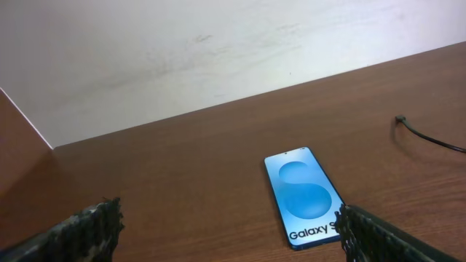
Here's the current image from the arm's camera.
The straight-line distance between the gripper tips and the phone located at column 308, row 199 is 22.1 centimetres.
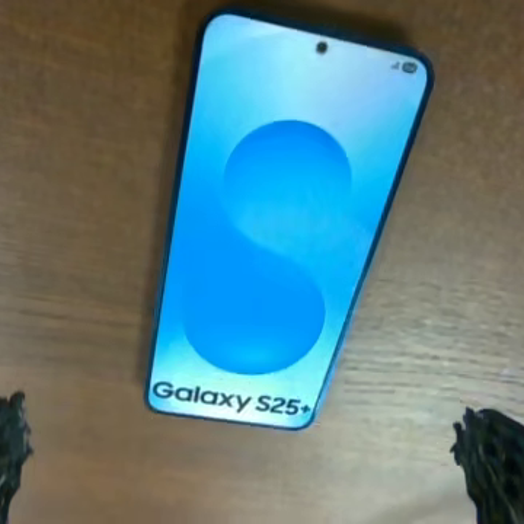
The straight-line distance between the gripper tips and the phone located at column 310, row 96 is 10.3 centimetres.
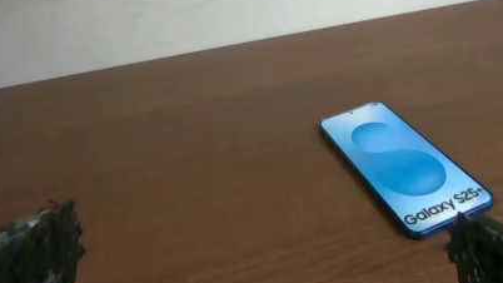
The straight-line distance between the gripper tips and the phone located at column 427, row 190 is 25.5 centimetres.
